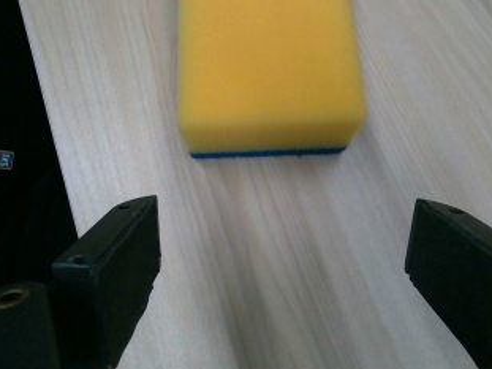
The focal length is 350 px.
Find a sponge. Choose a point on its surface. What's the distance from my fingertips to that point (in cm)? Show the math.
Where the fingertips would meet: pixel (276, 209), depth ≈ 11.2 cm
Sponge: pixel (268, 73), depth ≈ 12.6 cm
Forward = object depth − fingertip depth = 12.6 − 11.2 = 1.4 cm
Right of the fingertips ≈ -0.2 cm
Down from the fingertips ≈ -4.9 cm
Total distance = √(forward² + right² + down²) = √(1.4² + (-0.2)² + (-4.9)²) = 5.1 cm
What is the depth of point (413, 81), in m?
0.164
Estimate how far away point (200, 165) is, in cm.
15.4
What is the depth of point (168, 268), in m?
0.143
